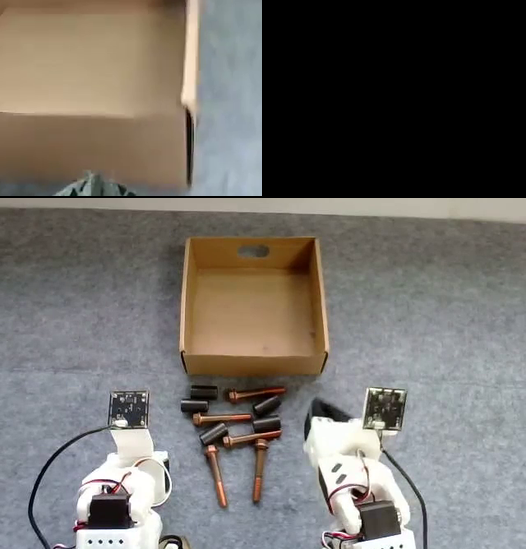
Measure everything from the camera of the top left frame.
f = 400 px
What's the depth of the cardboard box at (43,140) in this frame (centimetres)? 20.2
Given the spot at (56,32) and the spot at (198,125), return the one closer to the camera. spot at (198,125)
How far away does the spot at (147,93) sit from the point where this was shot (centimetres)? 26.4
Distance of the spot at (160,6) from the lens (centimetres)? 33.1
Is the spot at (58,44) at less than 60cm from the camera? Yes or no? yes
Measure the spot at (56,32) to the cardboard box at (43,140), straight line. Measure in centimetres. 14.1
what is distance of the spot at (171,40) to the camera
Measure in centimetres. 29.9
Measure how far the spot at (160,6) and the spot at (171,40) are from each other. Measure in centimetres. 4.5
